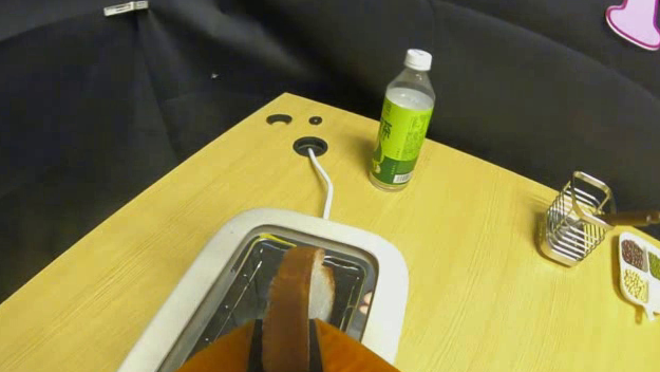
The green-labelled plastic bottle at <402, 124> lies at roughly 0.415 meters from the camera.
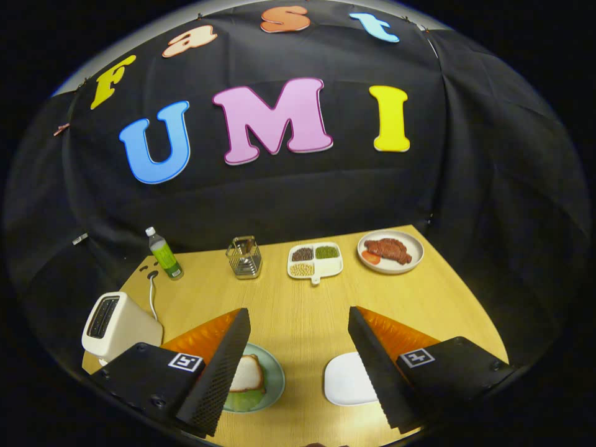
The surface at <222, 186> lies at roughly 0.654 meters from the camera.
